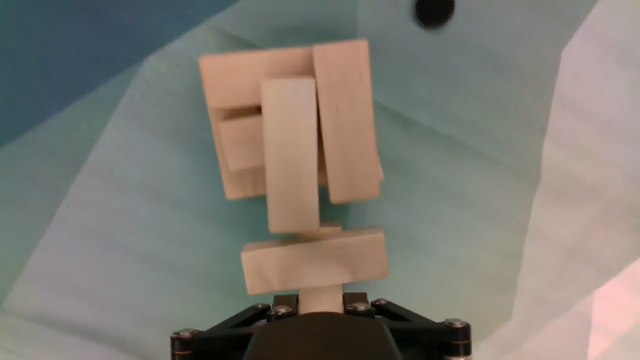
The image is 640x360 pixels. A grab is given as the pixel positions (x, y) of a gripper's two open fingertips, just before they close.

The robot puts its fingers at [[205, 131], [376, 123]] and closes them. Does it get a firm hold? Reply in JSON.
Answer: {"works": true}

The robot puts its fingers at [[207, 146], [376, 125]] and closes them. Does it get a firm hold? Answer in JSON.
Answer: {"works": true}

